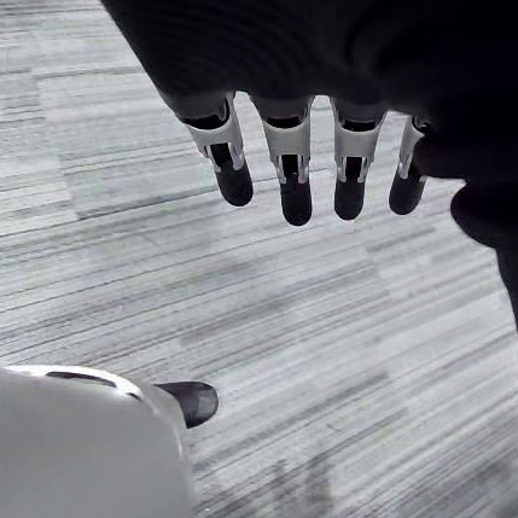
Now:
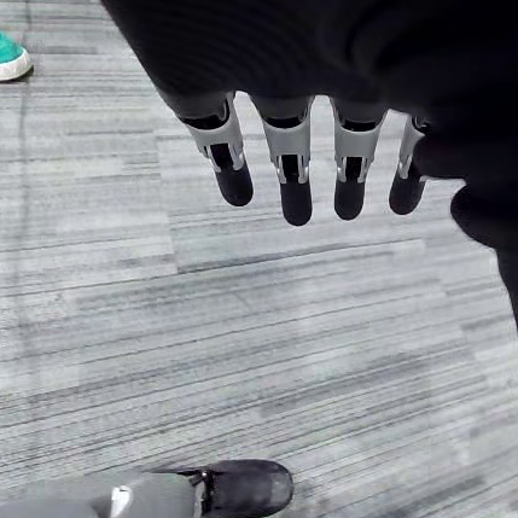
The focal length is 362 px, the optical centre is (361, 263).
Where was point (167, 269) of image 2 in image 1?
[66, 216]
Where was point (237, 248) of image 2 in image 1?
[140, 190]
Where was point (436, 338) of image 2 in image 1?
[348, 263]
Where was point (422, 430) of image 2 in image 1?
[335, 342]
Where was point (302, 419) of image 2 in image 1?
[222, 343]
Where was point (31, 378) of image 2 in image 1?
out of view
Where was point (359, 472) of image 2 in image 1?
[278, 382]
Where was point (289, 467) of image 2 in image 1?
[213, 385]
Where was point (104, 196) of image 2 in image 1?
out of view
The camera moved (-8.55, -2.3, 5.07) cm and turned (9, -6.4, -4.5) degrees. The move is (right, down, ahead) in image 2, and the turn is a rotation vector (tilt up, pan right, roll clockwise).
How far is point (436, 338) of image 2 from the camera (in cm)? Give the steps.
Match in image 1: (348, 263)
Lens distortion: small
Without the rotation = (348, 263) rotated by (-9, 6.4, 4.5) degrees = (386, 321)
Disparity in x = 386 - 436 = -50 px
Pixels from centre = 386 - 361 = 25 px
Depth = (focal length * move right - pixels from centre * move ahead) / disparity = (362 * (-8.55) - 25 * 5.07) / (-50) = (-3095.1 - 126.75) / (-50) = -3221.85 / (-50) = 64.4 cm
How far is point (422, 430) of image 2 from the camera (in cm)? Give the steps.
Match in image 1: (335, 342)
Lens distortion: small
Without the rotation = (335, 342) rotated by (-9, 6.4, 4.5) degrees = (367, 403)
Disparity in x = 367 - 422 = -55 px
Pixels from centre = 367 - 361 = 6 px
Depth = (focal length * move right - pixels from centre * move ahead) / disparity = (362 * (-8.55) - 6 * 5.07) / (-55) = (-3095.1 - 30.42) / (-55) = -3125.52 / (-55) = 56.8 cm
